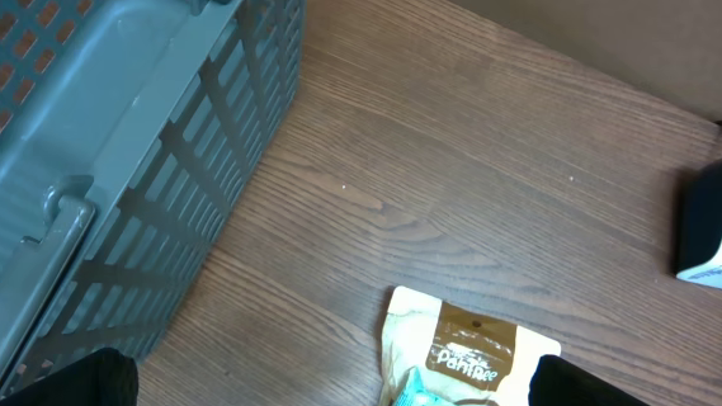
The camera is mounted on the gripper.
The vertical direction in the picture that takes the beige snack pouch to the grey plastic basket at <105, 104> is up.
The direction the grey plastic basket at <105, 104> must move sideways to be horizontally centred in the image is right.
The side of the image the grey plastic basket at <105, 104> must move toward to reach the beige snack pouch is the right.
